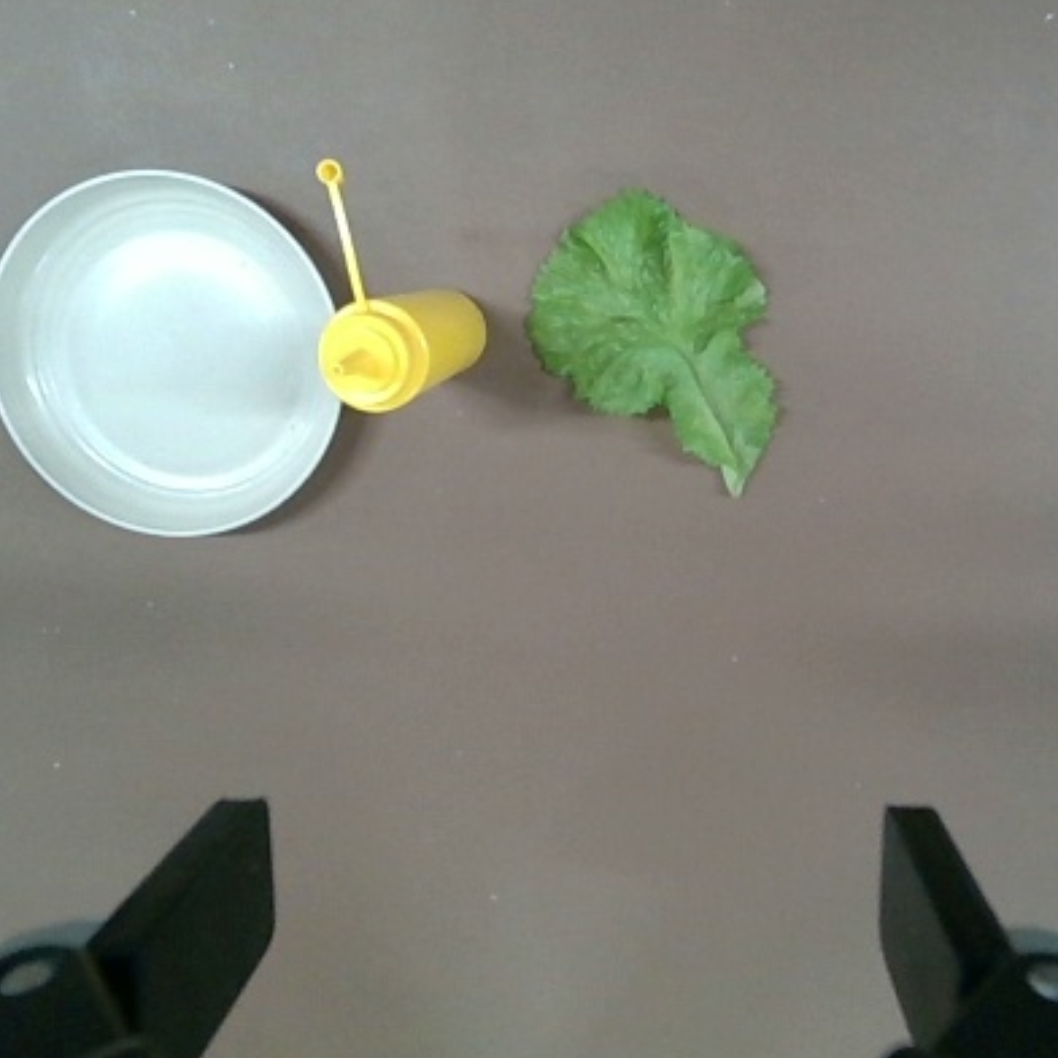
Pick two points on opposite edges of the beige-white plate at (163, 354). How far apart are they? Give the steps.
Real size: about 19.9 cm
Opposite edges: (161, 171), (161, 535)
Apparent size = 535 - 171 = 364 px
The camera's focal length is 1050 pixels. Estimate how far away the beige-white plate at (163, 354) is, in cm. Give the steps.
Depth = focal length * real size / apparent size = 1050 * 19.9 / 364 = 57.4 cm
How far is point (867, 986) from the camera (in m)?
0.641
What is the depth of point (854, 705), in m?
0.609
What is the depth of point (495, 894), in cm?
63.9
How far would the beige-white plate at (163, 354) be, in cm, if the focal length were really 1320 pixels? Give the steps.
Depth = focal length * real size / apparent size = 1320 * 19.9 / 364 = 72.2 cm
